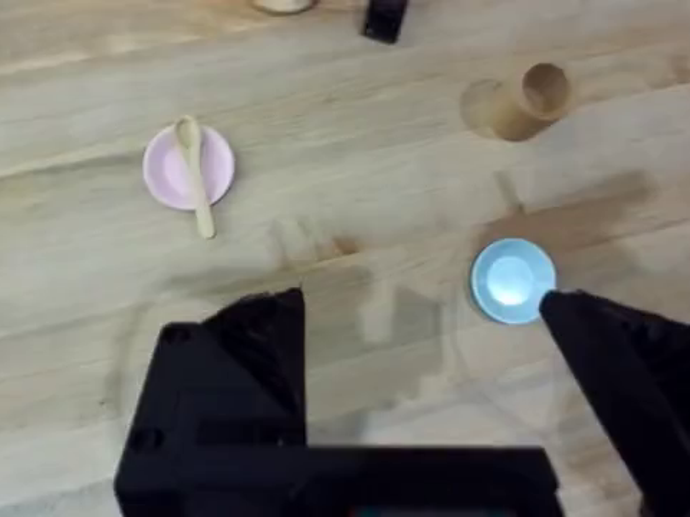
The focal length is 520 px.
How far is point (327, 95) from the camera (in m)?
0.492
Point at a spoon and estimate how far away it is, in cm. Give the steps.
Location: (189, 135)
Edges: (184, 117), (212, 235)
Span in the image = √((212 - 184)² + (235 - 117)²) = 121 px
Actual span ≈ 10.9 cm
Depth = focal length × actual span / span in the image = 520 × 10.9 / 121 = 46.8 cm
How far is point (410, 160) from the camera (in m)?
0.493
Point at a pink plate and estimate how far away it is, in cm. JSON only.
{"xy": [163, 160], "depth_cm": 46.5}
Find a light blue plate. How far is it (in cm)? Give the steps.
Location: (512, 280)
Edges: (490, 317), (532, 243)
Span in the image = √((532 - 490)² + (317 - 243)²) = 85 px
Actual span ≈ 8.0 cm
Depth = focal length × actual span / span in the image = 520 × 8.0 / 85 = 48.9 cm
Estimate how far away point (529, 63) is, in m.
0.451
